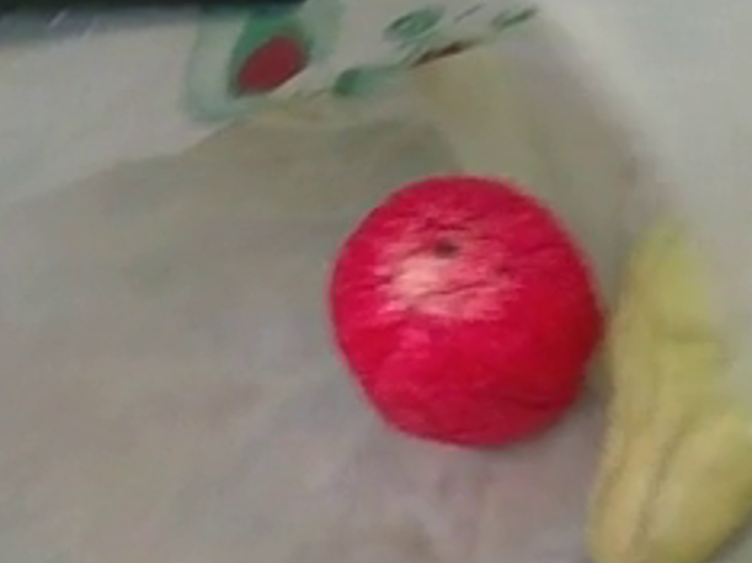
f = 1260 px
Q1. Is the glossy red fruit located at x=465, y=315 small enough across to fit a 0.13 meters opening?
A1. yes

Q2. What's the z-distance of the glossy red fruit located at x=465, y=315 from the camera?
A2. 28 centimeters

